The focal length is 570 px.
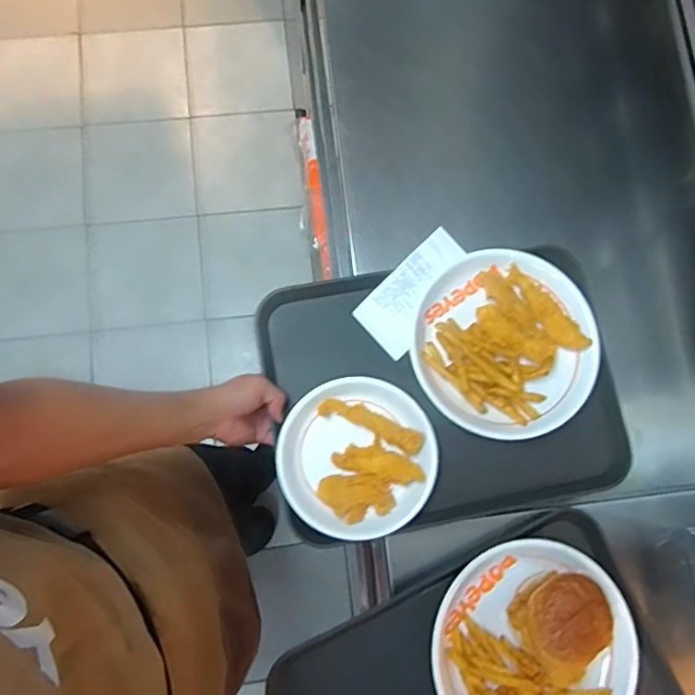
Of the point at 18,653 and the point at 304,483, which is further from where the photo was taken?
the point at 304,483

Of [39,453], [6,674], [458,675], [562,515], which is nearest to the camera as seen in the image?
[6,674]

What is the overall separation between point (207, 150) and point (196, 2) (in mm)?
471

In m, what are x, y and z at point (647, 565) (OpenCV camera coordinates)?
(0.358, 0.260, 0.685)

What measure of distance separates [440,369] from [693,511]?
34.5cm

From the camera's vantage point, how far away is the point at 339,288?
0.69 meters

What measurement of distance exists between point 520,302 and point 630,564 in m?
0.34

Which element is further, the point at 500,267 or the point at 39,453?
the point at 500,267

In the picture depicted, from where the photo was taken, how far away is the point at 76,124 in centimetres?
153.6

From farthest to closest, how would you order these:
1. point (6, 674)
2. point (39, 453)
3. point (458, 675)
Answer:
point (458, 675), point (39, 453), point (6, 674)

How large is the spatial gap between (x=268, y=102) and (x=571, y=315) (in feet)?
3.99

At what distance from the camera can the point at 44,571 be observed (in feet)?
1.18

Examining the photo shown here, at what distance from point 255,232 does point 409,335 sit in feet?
3.15

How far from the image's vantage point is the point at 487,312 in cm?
67.3

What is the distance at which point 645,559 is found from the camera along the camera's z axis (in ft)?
2.24

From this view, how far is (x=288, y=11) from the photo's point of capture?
5.363ft

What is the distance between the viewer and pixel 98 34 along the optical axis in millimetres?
1619

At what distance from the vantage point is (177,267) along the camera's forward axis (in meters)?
1.54

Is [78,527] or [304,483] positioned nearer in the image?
[78,527]

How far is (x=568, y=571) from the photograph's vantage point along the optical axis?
60.0 centimetres

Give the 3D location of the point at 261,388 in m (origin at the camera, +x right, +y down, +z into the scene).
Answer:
(-0.095, 0.045, 0.633)

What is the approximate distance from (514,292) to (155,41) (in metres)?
1.43

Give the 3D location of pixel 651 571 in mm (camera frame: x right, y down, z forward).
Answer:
(363, 267, 685)
